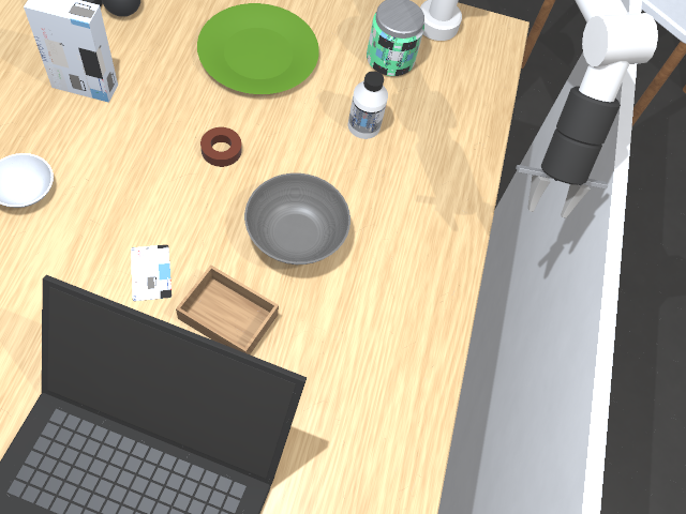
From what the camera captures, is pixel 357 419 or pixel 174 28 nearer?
pixel 357 419

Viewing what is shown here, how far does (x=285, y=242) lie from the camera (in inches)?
43.40

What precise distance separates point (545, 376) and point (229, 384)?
48.2 centimetres

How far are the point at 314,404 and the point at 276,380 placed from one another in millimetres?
187

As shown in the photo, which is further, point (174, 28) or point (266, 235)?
point (174, 28)

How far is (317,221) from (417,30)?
0.36 metres

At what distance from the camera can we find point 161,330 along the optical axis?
0.83m

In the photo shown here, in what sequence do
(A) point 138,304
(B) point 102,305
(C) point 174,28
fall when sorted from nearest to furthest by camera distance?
(B) point 102,305, (A) point 138,304, (C) point 174,28

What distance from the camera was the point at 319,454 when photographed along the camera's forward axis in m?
0.96

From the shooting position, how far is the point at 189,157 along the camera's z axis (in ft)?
3.80

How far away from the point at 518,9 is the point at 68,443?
6.625 ft

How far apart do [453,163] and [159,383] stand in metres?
0.60

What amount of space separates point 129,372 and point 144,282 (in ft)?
0.65

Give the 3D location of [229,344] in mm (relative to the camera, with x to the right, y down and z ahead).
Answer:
(-152, 118, 995)

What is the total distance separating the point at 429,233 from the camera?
3.748 feet

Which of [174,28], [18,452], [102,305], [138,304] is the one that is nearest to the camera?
[102,305]

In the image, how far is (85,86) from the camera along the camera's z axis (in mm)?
1168

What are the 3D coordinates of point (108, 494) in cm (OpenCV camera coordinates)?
(-28.6, 29.0, 90.2)

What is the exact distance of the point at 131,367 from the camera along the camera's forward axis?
34.54 inches

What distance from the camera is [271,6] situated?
1.31 meters

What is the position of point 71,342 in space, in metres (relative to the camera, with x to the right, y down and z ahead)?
(-0.324, 0.102, 0.881)

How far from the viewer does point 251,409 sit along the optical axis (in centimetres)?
86.0
